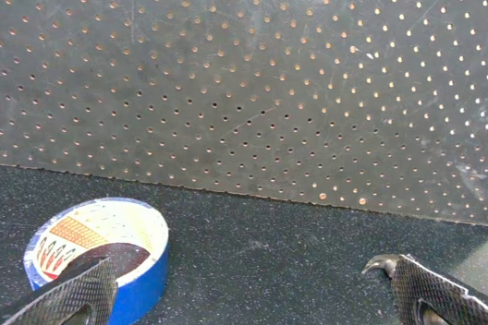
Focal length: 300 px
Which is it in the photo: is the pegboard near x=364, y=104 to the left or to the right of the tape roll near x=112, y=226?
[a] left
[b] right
[b] right
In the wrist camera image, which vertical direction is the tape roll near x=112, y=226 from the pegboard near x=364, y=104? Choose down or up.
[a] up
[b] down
[b] down
